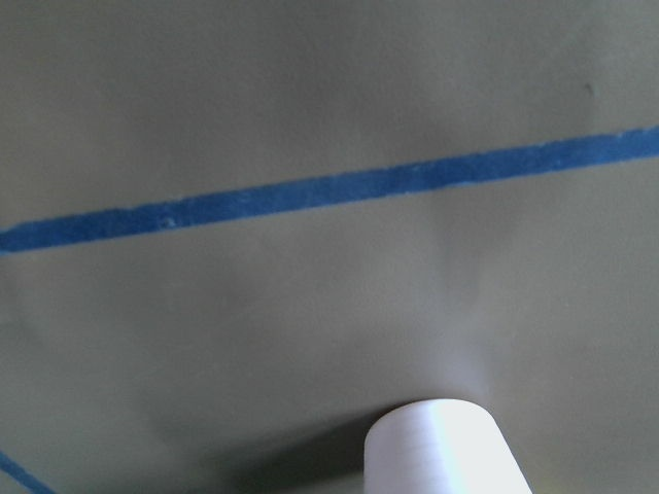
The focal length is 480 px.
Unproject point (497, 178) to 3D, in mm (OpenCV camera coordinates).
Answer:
(44, -18, 125)

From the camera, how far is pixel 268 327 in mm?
157

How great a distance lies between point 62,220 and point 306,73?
7.3 cm

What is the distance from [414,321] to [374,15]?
0.326 feet

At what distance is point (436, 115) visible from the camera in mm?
112

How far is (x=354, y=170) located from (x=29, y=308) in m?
0.11

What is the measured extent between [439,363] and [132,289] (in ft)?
0.37

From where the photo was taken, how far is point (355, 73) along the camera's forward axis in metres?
0.10

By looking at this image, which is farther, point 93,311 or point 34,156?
point 93,311

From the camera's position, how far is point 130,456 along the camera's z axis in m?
0.21

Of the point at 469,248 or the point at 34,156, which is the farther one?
the point at 469,248

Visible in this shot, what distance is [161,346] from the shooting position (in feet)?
0.52

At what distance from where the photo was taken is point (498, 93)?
10.9 cm

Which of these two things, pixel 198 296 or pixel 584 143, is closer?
pixel 584 143

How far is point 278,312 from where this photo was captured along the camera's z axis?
153 millimetres

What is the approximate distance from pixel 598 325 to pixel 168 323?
150 mm

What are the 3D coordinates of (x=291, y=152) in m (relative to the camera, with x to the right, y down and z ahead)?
(-0.009, -0.022, 0.115)

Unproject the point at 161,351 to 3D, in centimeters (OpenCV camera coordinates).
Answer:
(-5.7, 3.6, 16.1)

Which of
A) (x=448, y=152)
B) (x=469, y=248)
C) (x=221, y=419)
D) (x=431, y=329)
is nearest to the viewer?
(x=448, y=152)

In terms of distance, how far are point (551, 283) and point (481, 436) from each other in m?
0.07

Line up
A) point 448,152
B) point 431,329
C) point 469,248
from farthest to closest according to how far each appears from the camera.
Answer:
point 431,329
point 469,248
point 448,152

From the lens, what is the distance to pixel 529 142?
119 mm

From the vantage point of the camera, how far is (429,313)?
0.16m
